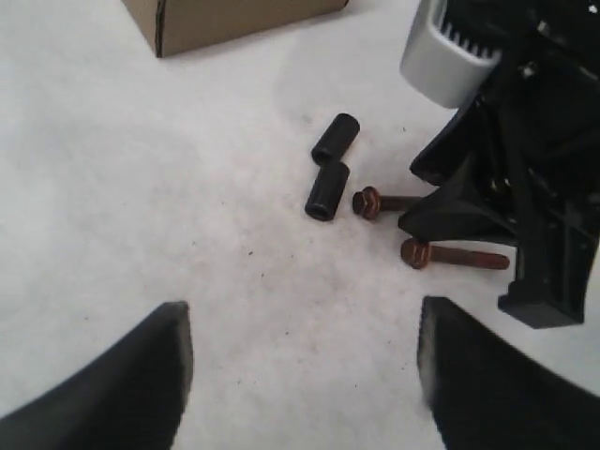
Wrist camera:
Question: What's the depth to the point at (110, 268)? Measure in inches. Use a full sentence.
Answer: The depth of the point at (110, 268) is 9 in.

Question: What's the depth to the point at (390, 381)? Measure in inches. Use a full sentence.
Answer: The depth of the point at (390, 381) is 10 in.

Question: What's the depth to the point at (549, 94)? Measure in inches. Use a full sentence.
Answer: The depth of the point at (549, 94) is 7 in.

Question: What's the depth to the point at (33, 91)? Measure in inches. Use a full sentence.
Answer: The depth of the point at (33, 91) is 9 in.

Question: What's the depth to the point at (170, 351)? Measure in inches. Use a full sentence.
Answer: The depth of the point at (170, 351) is 4 in.

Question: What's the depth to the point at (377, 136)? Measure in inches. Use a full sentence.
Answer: The depth of the point at (377, 136) is 12 in.

